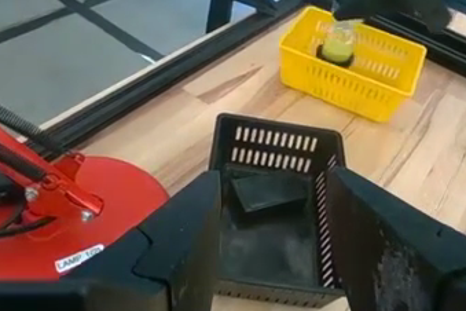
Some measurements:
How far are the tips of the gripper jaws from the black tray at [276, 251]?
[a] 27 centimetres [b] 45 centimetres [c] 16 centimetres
a
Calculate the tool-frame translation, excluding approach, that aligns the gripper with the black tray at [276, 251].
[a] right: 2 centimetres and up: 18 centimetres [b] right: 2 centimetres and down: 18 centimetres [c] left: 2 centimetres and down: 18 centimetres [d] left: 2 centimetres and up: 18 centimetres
b
